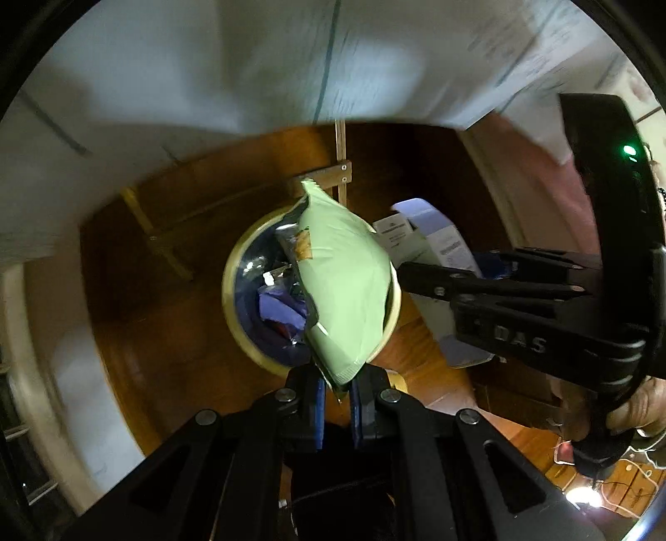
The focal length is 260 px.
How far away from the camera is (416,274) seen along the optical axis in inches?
5.31

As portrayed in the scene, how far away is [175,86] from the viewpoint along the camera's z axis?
56 mm

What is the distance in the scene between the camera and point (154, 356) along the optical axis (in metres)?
0.483

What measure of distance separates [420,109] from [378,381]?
0.146 m

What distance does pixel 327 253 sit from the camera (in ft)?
0.288

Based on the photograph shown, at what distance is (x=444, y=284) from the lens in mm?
113

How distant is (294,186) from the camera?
0.419 meters

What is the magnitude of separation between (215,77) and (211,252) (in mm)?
522

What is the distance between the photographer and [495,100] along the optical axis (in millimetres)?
118

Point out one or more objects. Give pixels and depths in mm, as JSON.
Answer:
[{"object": "pale blue tablecloth", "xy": [249, 75], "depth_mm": 68}, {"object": "pale green snack packet", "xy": [341, 291], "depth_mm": 86}]

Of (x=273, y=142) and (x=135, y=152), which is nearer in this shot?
(x=135, y=152)

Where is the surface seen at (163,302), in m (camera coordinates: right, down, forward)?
(-0.391, 0.051, 0.499)

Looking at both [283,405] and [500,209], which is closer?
[283,405]

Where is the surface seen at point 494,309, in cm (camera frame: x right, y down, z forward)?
(5.3, 1.0, 7.2)

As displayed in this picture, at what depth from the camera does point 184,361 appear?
0.500 metres

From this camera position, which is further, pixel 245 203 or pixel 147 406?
pixel 147 406

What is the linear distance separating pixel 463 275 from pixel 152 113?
5.84 inches

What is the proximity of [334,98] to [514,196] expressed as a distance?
0.353 meters
